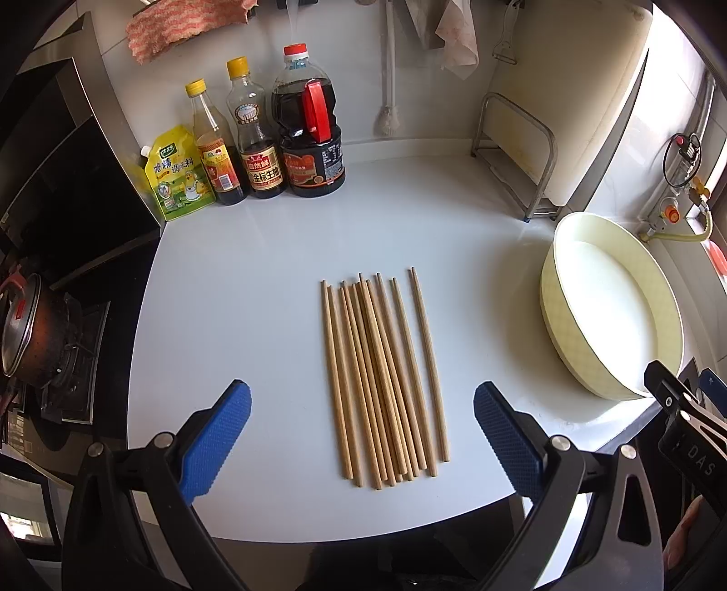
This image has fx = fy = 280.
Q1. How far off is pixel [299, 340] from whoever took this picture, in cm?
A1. ~31.9 cm

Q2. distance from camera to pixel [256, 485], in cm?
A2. ~23.4 cm

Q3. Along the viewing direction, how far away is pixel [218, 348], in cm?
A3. ~31.5 cm

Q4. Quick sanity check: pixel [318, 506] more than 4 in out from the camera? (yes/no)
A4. yes

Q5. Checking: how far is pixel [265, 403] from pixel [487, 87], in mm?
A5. ~641 mm

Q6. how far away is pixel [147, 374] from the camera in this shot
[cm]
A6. ~29.6 cm

